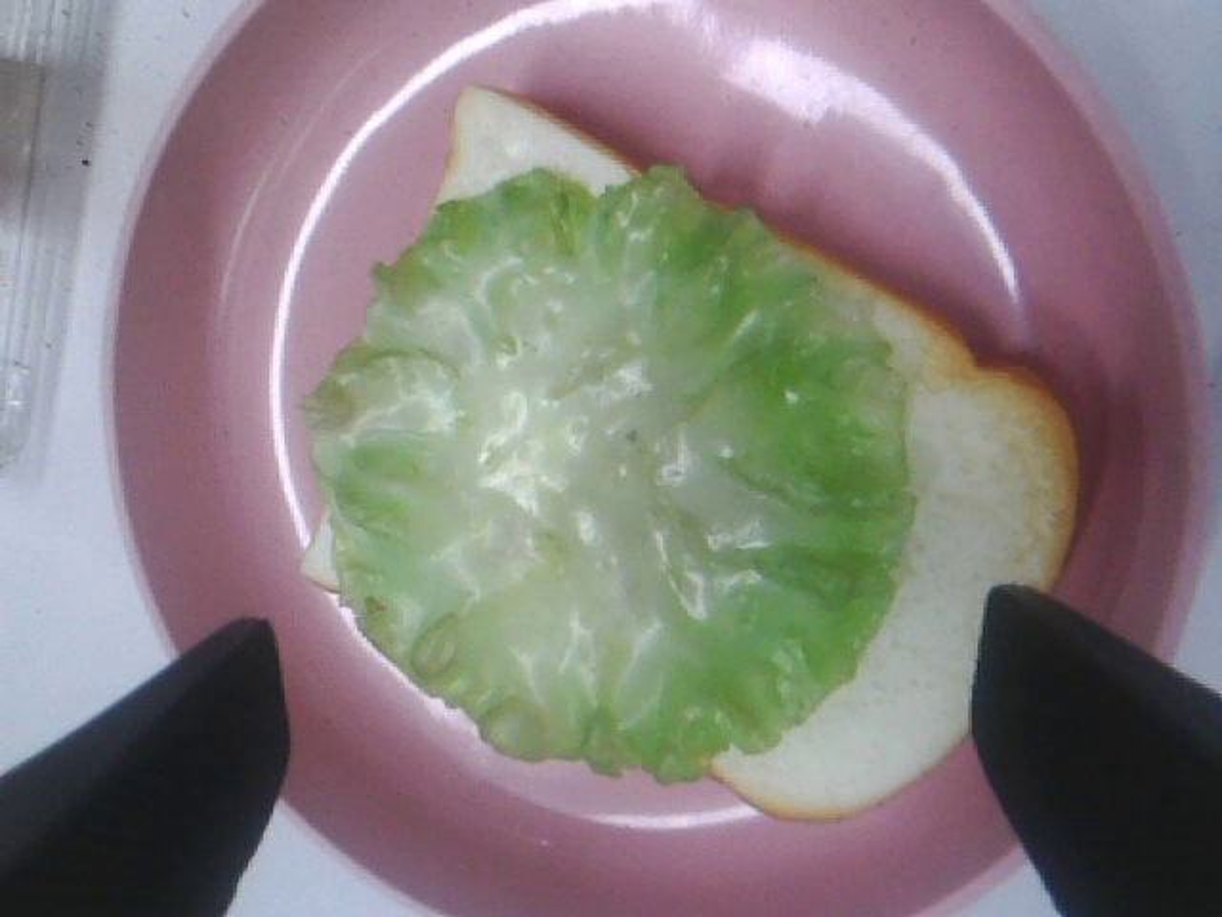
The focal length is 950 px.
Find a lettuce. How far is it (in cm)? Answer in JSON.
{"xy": [613, 469], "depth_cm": 17.2}
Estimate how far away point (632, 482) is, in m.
0.172
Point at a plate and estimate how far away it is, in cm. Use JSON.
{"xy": [913, 138], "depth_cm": 17.0}
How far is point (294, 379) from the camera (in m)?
0.219
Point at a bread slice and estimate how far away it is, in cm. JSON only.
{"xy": [990, 438], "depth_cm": 15.8}
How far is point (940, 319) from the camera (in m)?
0.163
